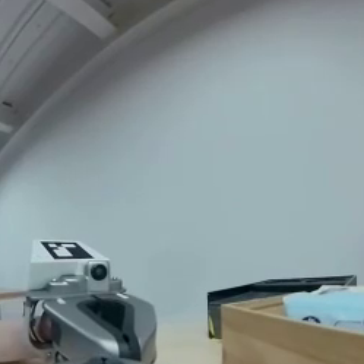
[request] What is the direct line distance between point x=230, y=255 and point x=113, y=218?
A) 2.4ft
B) 1.4ft
[reply] A) 2.4ft
[request] What is the direct line distance between point x=66, y=76 and point x=60, y=196?
A) 1.5ft
B) 3.7ft
C) 2.3ft
[reply] B) 3.7ft
[request] What is the direct line distance between point x=186, y=144 and point x=105, y=84?
A) 3.0ft
B) 5.8ft
C) 1.6ft
[reply] A) 3.0ft
